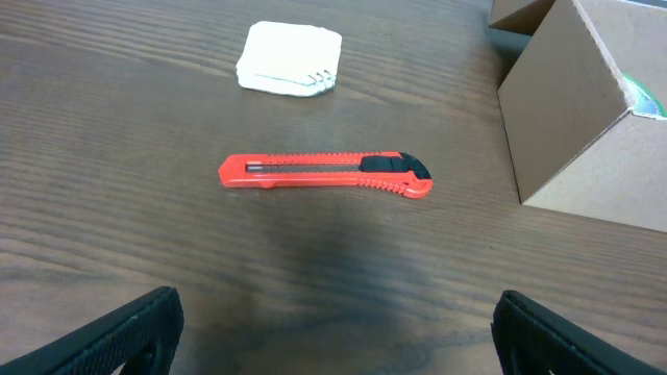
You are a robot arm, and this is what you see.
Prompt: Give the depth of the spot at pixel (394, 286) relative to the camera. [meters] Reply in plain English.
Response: The camera is separated from the spot at pixel (394, 286) by 0.205 m.

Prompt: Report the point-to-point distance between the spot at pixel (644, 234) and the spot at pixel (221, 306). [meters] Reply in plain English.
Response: The real-world distance between the spot at pixel (644, 234) and the spot at pixel (221, 306) is approximately 0.308 m.

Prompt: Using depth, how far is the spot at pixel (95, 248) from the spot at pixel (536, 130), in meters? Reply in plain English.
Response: The 3D distance between the spot at pixel (95, 248) and the spot at pixel (536, 130) comes to 0.303 m.

